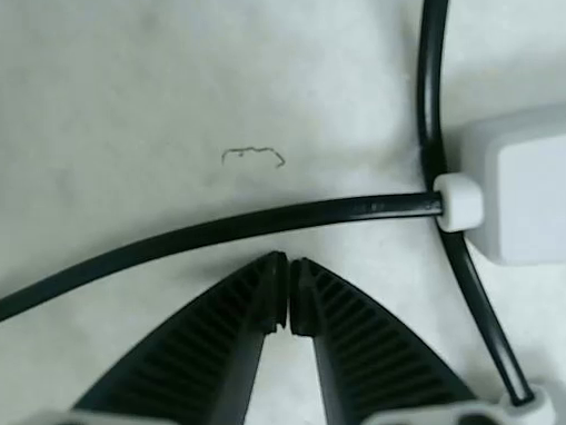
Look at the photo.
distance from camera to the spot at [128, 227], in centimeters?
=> 11.9
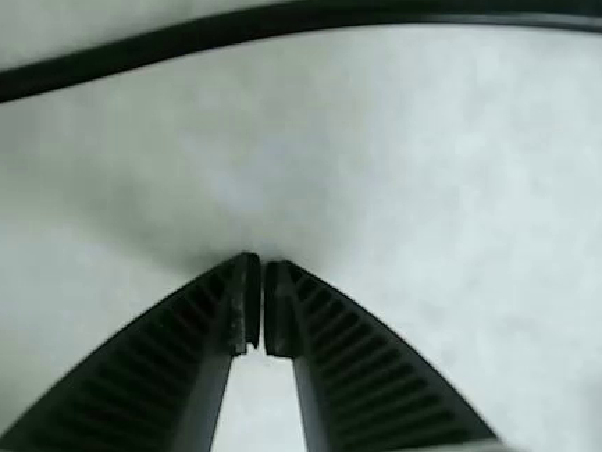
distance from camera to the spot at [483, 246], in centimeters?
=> 11.8
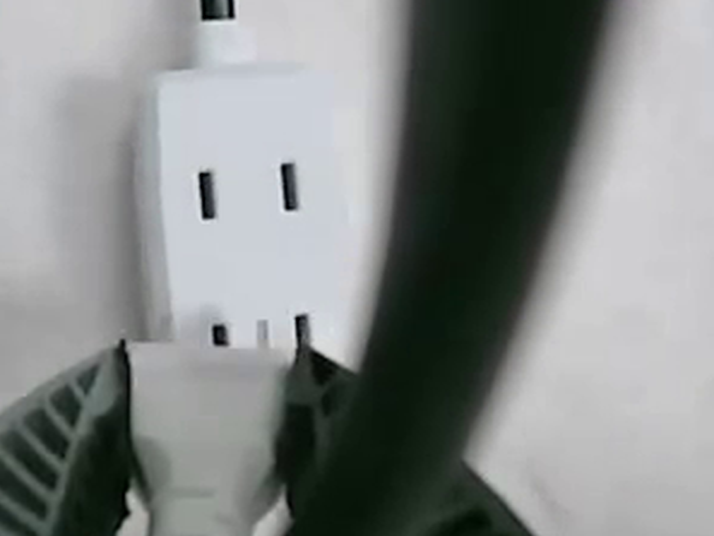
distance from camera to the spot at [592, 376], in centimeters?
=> 19.1
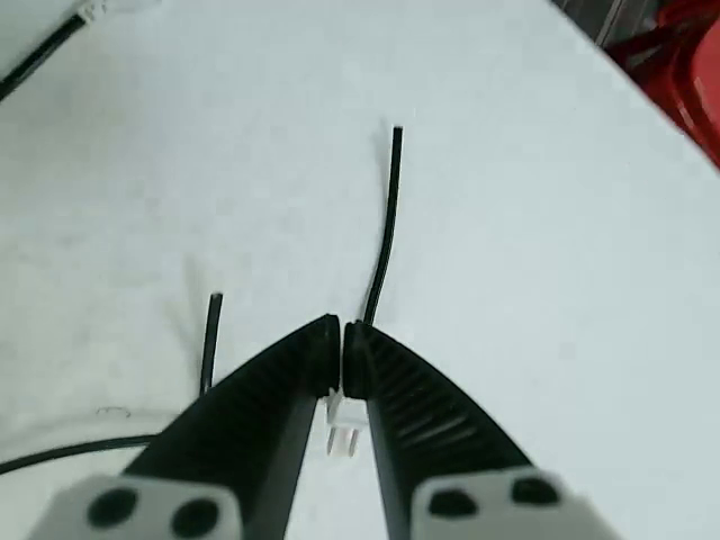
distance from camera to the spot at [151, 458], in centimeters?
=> 8.5
